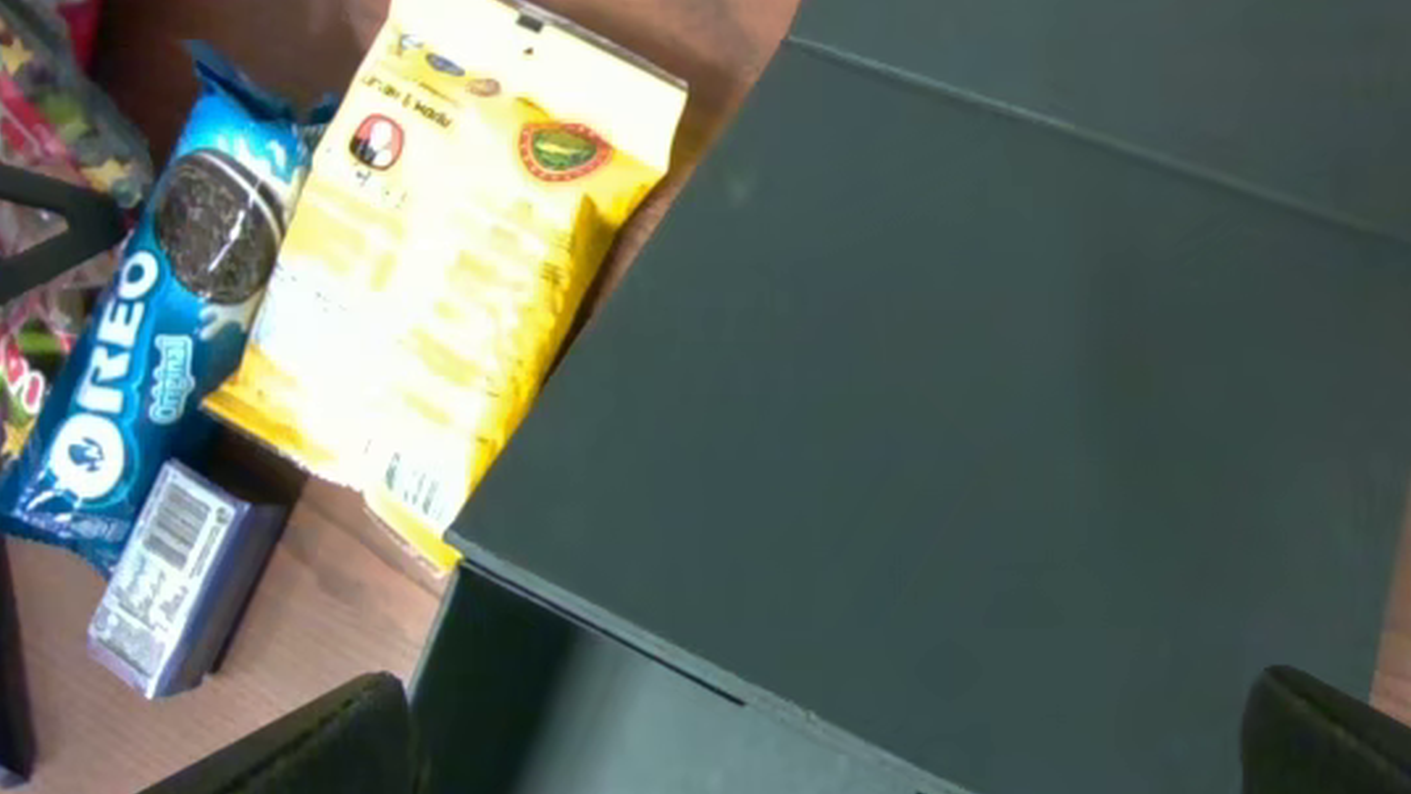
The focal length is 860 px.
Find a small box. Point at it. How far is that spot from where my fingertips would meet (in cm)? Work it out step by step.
Where the fingertips would meet: pixel (812, 737), depth ≈ 9.5 cm
Small box: pixel (179, 574), depth ≈ 28.9 cm
Ahead = object depth - fingertip depth = 28.9 - 9.5 = 19.4 cm
Right of the fingertips ≈ -21.7 cm
Down from the fingertips ≈ 1.7 cm
Straight-line distance = √(ahead² + right² + down²) = √(19.4² + (-21.7)² + 1.7²) = 29.2 cm
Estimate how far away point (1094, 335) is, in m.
0.216
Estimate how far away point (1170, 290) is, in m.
0.222
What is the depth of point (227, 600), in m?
0.300
